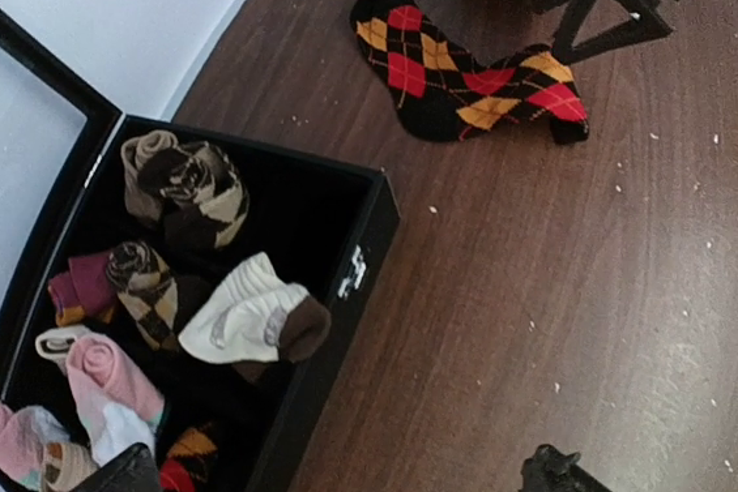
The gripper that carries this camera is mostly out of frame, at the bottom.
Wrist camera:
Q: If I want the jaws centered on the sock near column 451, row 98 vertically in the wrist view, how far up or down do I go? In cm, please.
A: Up by 5.9 cm.
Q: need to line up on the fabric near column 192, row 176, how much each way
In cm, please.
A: Left by 10.5 cm, then up by 1.1 cm.
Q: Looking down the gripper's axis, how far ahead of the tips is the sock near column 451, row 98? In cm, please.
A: About 30.4 cm.
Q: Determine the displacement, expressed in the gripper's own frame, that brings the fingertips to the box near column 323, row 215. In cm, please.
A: Left by 1.4 cm, then down by 2.6 cm, then forward by 24.6 cm.
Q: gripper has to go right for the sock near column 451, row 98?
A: Yep.
